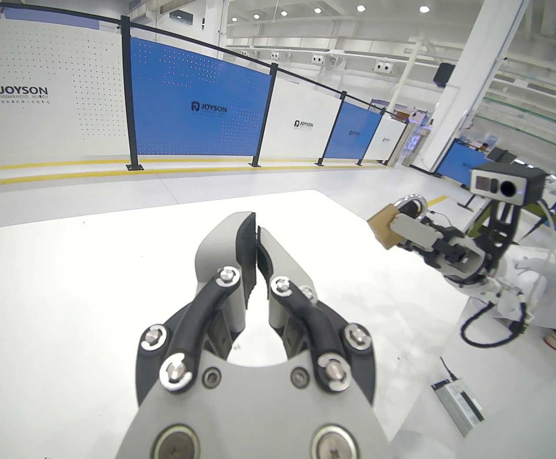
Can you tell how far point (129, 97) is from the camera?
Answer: roughly 1.650 metres
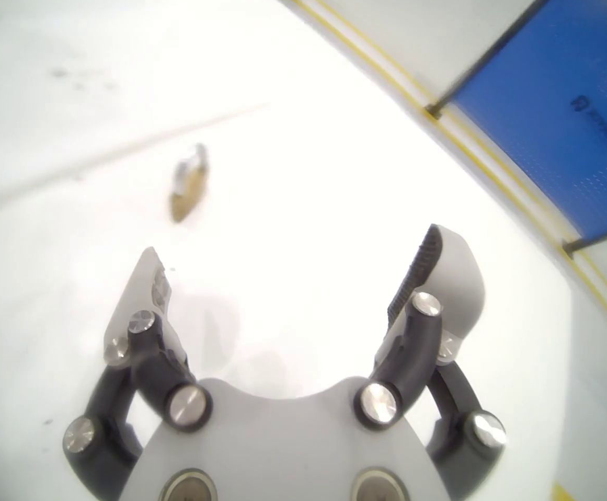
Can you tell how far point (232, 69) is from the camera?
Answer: roughly 0.300 metres
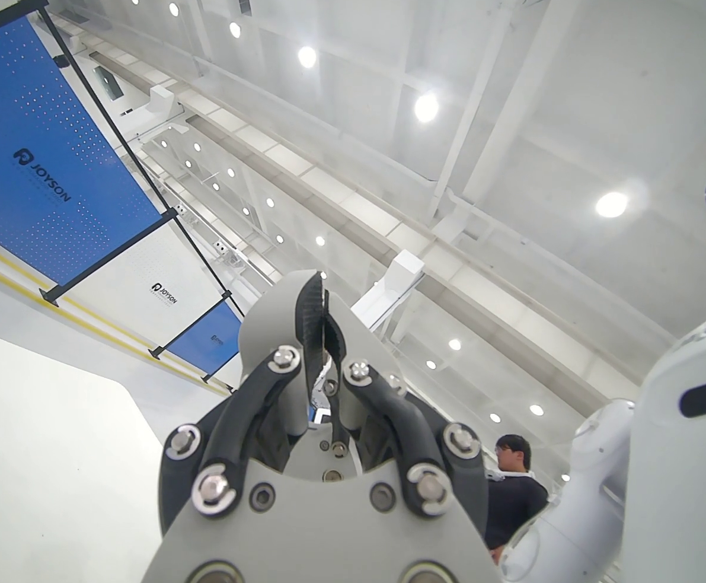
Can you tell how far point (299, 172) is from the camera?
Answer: roughly 5.925 metres
